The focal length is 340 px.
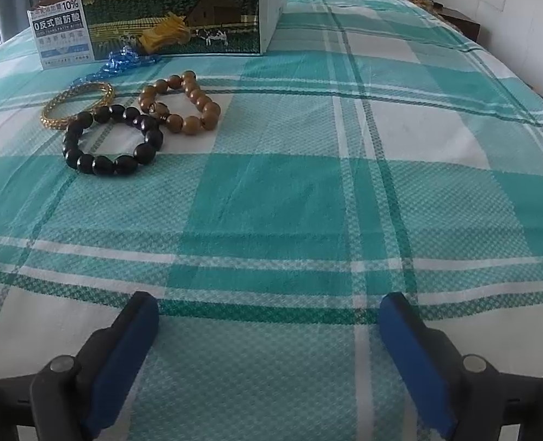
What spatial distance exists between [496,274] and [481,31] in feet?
9.68

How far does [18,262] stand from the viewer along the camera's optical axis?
0.13 m

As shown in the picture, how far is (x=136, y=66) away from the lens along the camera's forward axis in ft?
0.92

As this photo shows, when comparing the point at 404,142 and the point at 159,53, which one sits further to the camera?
the point at 159,53

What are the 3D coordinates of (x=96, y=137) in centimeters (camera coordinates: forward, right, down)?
(19.8, -11.8, -5.5)

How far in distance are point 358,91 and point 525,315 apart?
196mm

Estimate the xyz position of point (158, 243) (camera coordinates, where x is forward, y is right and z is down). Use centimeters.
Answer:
(14.0, -4.9, 1.0)

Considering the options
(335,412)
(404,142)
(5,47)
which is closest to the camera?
(335,412)

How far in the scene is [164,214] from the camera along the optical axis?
0.15 metres

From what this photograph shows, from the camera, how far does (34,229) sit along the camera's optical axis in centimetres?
14.2

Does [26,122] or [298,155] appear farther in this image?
[26,122]

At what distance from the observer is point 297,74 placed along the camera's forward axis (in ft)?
0.85

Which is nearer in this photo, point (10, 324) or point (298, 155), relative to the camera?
point (10, 324)

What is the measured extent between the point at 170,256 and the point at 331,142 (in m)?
0.11

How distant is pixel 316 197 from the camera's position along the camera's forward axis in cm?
16.0

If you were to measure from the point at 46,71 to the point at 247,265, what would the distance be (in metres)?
0.36

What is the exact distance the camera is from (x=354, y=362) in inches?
4.18

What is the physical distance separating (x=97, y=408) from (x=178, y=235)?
3.56 inches

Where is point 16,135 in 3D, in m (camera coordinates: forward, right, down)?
(0.205, -0.206, -0.065)

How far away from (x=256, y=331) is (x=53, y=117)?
23.3 centimetres

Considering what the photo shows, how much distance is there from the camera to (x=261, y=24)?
0.27 metres

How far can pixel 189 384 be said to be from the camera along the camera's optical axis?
0.328ft

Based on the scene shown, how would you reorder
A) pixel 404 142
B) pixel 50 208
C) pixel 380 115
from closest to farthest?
pixel 50 208 < pixel 404 142 < pixel 380 115
